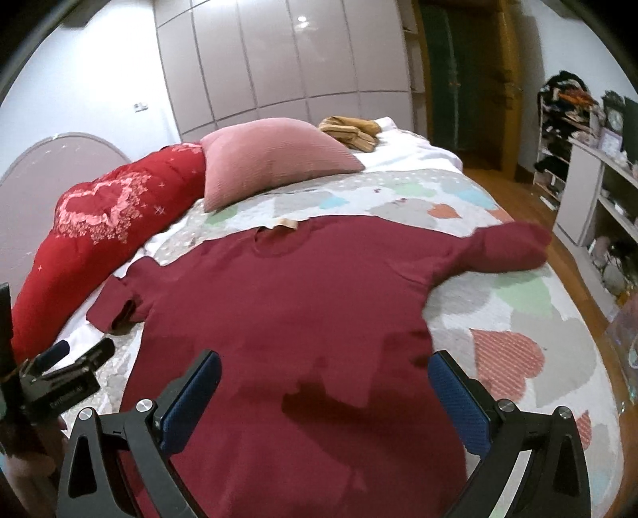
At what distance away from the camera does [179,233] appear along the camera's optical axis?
1.632 ft

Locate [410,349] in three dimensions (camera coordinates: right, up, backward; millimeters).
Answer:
(83, -60, -209)

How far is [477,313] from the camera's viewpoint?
234 millimetres

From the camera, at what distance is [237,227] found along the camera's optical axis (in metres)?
0.47

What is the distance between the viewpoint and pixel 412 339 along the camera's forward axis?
0.713 ft

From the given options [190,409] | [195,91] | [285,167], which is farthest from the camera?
[195,91]

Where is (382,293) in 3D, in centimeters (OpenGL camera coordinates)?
(6.8, -1.1, -26.4)

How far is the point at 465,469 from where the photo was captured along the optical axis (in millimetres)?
125

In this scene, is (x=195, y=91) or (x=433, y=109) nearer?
(x=195, y=91)

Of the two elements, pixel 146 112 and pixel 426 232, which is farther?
pixel 146 112

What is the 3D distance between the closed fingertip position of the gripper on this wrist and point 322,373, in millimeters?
88

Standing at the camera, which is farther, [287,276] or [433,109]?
[433,109]

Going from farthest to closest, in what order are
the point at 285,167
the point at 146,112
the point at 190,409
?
1. the point at 146,112
2. the point at 285,167
3. the point at 190,409

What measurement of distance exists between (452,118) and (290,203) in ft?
9.70

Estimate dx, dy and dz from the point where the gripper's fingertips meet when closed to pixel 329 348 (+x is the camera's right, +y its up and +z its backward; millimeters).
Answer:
(7, -25, -98)

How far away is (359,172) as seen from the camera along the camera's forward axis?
595mm

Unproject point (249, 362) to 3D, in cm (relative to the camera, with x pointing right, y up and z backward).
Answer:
(-6.8, -7.6, -22.4)

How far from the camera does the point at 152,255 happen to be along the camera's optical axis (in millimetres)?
459

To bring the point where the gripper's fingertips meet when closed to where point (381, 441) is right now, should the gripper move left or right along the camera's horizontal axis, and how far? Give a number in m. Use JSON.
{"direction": "right", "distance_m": 0.046}

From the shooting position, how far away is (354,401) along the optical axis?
0.18 m

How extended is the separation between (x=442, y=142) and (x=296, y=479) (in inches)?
129.57

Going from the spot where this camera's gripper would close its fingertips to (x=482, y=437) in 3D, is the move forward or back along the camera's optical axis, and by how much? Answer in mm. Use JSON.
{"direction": "back", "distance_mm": 75}

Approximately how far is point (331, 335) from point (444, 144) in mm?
3175

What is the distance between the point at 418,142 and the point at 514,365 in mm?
880

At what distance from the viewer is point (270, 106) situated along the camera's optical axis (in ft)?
5.42

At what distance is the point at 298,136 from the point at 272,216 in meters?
0.25

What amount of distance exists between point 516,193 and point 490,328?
212.8 centimetres
